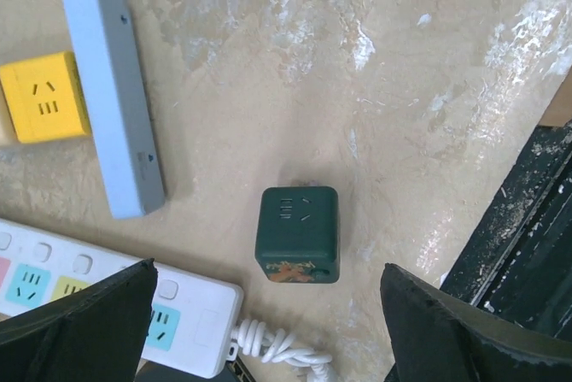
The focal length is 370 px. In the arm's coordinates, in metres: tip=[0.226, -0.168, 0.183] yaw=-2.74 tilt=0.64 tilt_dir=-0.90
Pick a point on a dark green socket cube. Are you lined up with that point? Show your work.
Dark green socket cube: at (299, 238)
Going straight down, the gripper lands at: (307, 207)
Gap right in the image ≈ -0.003 m
Gap up in the image ≈ -0.018 m
Image right, in the arm's axes = (cos(yaw), sin(yaw)) = (cos(-2.74), sin(-2.74)) = (-0.920, -0.391)
Image up, in the arm's axes = (-sin(yaw), cos(yaw)) = (0.391, -0.920)
Move = gap right × image right + gap up × image up = -0.003 × (-0.920, -0.391) + (-0.018) × (0.391, -0.920) = (-0.004, 0.018) m
New position = tip + move = (0.226, -0.168) + (-0.004, 0.018) = (0.222, -0.150) m
Distance to move = √((-0.004)² + 0.018²) = 0.018 m
Lined up (within 0.02 m)? 0.018 < 0.02, so yes
